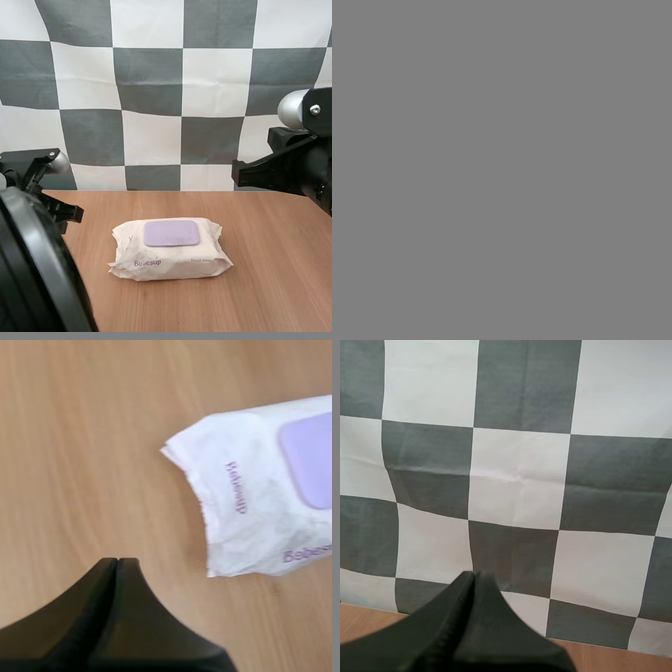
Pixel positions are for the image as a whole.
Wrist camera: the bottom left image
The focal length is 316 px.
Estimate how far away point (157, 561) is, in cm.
25.8
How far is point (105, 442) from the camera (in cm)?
27.5
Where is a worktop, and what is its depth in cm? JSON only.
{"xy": [7, 434], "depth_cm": 26.4}
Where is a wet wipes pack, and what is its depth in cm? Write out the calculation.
Position in the image: (249, 508)
Edges: (278, 404), (307, 564)
Size in the image = sqrt((307 - 278)^2 + (564 - 404)^2) = 163 px
Physical size: about 12.1 cm
Distance = focal length * physical size / size in the image = 316 * 12.1 / 163 = 23.5 cm
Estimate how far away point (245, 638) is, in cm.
25.4
